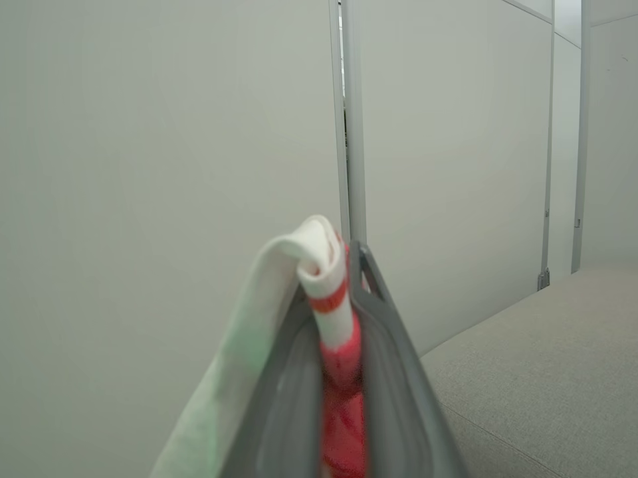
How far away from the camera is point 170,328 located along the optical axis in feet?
1.92

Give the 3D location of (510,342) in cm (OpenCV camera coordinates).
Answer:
(36.2, 19.8, 58.7)

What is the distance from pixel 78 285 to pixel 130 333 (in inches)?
4.30

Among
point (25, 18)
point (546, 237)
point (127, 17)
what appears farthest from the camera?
point (546, 237)

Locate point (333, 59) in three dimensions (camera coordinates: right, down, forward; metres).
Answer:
(0.032, -0.382, 0.675)

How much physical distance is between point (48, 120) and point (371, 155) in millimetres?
583

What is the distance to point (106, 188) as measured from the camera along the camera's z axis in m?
0.50

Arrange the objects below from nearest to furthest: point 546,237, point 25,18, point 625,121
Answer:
point 25,18 → point 625,121 → point 546,237

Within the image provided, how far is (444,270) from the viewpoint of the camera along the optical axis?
985mm

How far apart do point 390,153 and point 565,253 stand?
988 millimetres

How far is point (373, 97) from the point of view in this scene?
0.74 m

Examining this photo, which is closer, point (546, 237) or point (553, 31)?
point (553, 31)

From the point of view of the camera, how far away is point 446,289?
100.8 cm

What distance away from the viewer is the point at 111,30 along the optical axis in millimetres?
474

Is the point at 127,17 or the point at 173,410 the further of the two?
the point at 173,410

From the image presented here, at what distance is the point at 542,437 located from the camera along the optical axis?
1.292 feet

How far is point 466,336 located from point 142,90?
2.431ft

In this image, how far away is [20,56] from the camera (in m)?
0.43

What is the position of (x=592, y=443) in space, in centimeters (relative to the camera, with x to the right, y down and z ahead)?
(33.5, 25.3, 36.3)

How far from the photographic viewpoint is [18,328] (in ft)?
1.55

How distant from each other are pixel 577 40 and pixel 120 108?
1473 millimetres

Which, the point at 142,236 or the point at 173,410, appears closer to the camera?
the point at 142,236

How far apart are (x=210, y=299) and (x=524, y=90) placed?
119.8 centimetres
